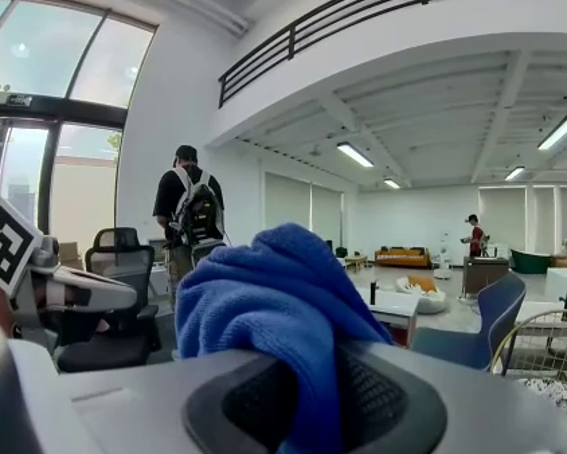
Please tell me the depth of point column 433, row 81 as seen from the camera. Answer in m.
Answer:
1.515 meters, roughly.
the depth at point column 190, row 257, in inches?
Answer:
58.1 inches from the camera.
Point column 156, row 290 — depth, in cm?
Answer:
The depth is 196.9 centimeters.
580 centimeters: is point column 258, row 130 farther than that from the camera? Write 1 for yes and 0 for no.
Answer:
0
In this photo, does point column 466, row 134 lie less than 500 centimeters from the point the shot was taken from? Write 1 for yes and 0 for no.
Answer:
1
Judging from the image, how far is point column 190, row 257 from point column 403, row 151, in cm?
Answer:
I get 400.0 centimeters.
